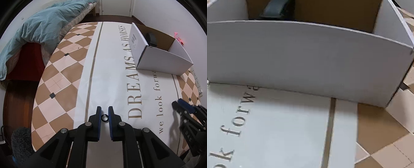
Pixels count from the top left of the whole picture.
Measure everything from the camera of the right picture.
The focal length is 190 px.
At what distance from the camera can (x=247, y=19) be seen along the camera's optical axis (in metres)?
0.243

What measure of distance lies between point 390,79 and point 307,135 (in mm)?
81

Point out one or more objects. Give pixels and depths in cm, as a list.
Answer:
- white cardboard box (300,54): 14.2 cm

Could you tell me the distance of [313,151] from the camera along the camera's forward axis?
0.135 meters

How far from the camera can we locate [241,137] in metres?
0.138

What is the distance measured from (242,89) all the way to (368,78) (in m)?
0.113

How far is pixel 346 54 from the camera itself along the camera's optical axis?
0.136m

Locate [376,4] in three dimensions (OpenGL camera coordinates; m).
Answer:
(0.081, 0.103, -0.213)

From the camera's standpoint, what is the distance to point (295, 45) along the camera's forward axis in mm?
137

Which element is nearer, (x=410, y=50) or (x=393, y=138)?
(x=410, y=50)

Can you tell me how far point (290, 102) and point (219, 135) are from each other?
6.7 cm

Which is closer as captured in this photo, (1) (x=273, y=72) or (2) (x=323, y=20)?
(1) (x=273, y=72)

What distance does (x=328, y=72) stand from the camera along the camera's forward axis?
6.00 inches

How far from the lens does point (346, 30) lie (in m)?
0.122

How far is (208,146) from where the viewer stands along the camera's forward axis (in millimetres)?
129

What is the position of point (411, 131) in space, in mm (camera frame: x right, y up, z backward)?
(95, -38, -156)

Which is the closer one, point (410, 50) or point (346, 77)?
point (410, 50)

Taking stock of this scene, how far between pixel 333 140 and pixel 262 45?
0.298 ft
